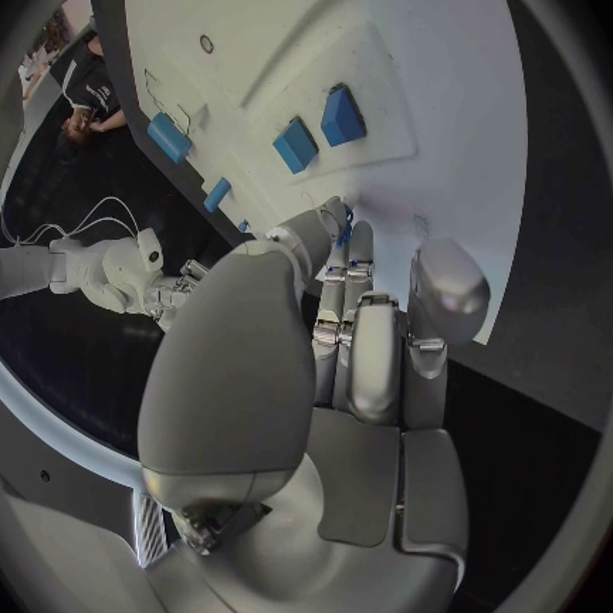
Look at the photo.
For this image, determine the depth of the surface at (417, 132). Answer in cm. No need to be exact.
approximately 7 cm

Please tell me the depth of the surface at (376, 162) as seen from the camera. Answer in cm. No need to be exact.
approximately 9 cm

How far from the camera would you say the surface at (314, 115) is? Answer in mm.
approximately 85 mm

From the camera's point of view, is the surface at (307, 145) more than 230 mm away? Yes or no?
no

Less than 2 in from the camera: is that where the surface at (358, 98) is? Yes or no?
no

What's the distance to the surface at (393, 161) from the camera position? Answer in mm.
approximately 87 mm

